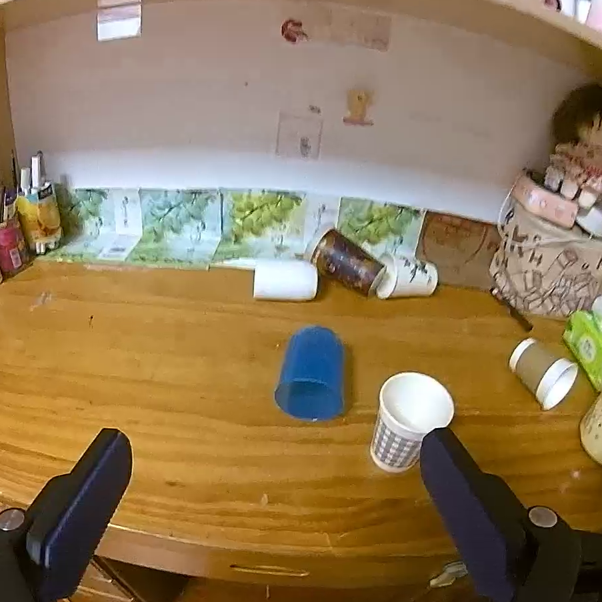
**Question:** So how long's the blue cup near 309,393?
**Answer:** Maybe 0.108 m.

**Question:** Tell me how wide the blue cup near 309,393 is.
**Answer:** It's about 0.067 m across.

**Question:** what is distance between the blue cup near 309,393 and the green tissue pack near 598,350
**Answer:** It's about 0.457 m.

